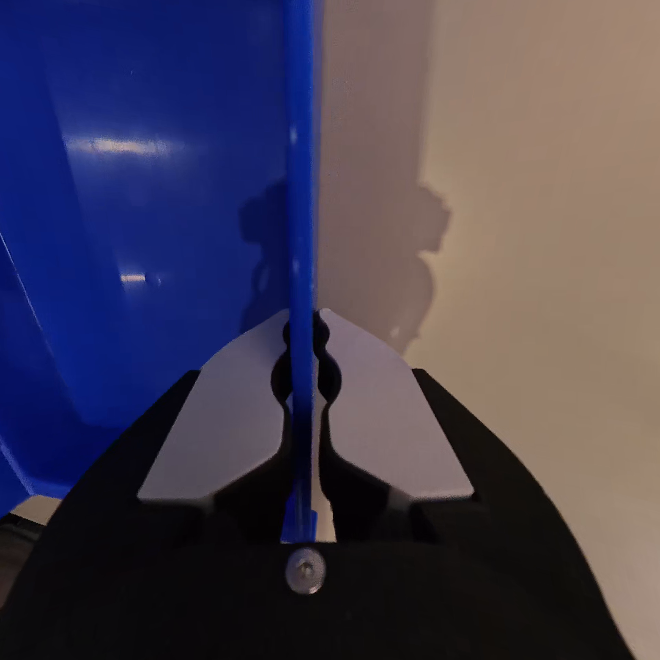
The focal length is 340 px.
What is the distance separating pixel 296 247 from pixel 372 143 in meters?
0.094

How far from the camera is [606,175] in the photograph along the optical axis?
143 millimetres

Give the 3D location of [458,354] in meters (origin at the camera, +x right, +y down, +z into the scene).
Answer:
(0.069, 0.013, 0.190)

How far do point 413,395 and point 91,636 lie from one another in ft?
0.241

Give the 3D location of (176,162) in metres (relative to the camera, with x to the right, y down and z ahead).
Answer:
(-0.071, -0.077, 0.152)

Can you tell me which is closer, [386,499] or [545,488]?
[386,499]

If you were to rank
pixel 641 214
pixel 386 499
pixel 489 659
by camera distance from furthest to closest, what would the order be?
pixel 641 214 > pixel 386 499 > pixel 489 659

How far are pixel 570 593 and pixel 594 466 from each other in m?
0.206

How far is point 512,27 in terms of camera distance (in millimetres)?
125

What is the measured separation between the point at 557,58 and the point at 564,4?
14 millimetres

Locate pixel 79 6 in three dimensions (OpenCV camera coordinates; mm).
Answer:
(-98, -126, 128)

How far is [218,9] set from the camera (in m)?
0.125

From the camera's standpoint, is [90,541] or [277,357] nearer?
[90,541]

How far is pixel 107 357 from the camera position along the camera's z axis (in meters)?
0.212

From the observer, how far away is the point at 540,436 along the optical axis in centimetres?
20.9

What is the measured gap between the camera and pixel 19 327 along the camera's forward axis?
19.6 centimetres

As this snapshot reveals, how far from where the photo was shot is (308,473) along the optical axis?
114 mm

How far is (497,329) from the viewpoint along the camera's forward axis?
180 millimetres

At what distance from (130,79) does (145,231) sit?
0.063 meters

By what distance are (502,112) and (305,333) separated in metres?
0.121

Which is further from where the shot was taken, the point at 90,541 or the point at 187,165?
the point at 187,165

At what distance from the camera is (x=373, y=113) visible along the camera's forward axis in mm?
142

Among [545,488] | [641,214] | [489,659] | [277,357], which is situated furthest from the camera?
[545,488]
